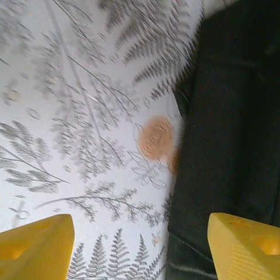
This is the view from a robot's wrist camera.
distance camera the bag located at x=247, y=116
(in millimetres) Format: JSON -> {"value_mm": 184}
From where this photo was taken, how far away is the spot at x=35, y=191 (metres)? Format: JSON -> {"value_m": 0.161}
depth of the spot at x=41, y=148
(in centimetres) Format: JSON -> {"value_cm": 15.6}
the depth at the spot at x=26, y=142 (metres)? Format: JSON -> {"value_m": 0.149}
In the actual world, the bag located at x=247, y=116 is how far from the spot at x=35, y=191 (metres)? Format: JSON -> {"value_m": 0.172}
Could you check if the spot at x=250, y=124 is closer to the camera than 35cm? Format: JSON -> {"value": true}
